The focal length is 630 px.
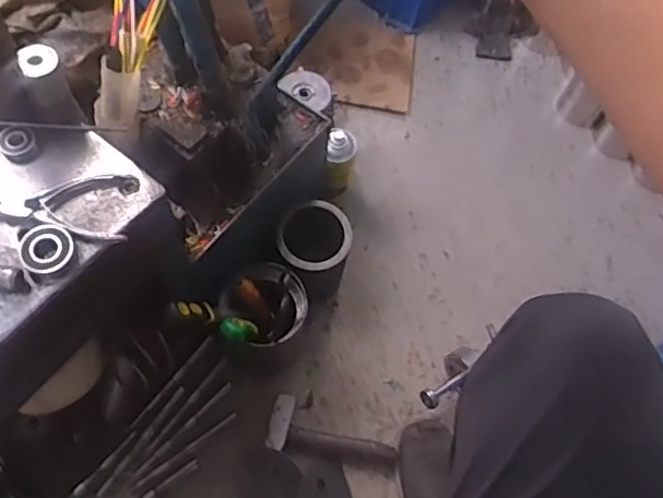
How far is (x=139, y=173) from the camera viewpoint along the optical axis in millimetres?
610

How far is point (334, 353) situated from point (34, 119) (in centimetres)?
56.7

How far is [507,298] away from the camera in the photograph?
41.92 inches

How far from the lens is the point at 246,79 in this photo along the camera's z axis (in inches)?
30.42

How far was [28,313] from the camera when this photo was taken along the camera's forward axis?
540mm

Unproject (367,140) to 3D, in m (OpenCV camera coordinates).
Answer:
(0.067, -0.203, 1.176)

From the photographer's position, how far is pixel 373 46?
1.293 metres

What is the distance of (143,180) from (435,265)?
597 millimetres

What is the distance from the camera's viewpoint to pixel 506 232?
3.680ft

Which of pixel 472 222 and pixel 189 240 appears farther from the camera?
pixel 472 222

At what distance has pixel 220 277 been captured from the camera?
0.846m

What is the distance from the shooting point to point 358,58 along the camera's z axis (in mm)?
1235

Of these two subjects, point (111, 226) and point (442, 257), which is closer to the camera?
point (111, 226)

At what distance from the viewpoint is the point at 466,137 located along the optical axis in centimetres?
123.0

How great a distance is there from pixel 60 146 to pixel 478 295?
706mm

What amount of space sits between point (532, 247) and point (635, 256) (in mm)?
167

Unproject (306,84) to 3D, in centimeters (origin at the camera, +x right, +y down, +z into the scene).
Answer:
(-4.2, -27.3, 104.3)

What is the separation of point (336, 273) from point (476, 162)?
377 millimetres

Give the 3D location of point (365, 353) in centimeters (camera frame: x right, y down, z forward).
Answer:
(5.4, 16.6, 100.4)

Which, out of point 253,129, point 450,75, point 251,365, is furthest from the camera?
point 450,75

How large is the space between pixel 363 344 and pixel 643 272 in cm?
49.1

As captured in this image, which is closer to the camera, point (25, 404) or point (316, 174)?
point (25, 404)

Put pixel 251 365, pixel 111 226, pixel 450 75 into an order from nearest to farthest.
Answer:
1. pixel 111 226
2. pixel 251 365
3. pixel 450 75
